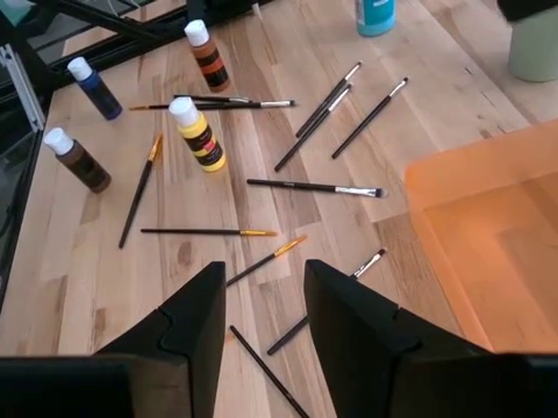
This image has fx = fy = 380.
is the pale green cup more right than the gripper fingers
(yes/no) -> yes
Ignoring left-right and up-down, how far ahead of the fingers along the approach axis is the pale green cup? -> 287 mm
so is the small brown bottle at (69, 150) left of the tool tip or what
(yes/no) -> yes
Which way in the onboard image, up or down, gets the tool pointing at the pale green cup? -> up
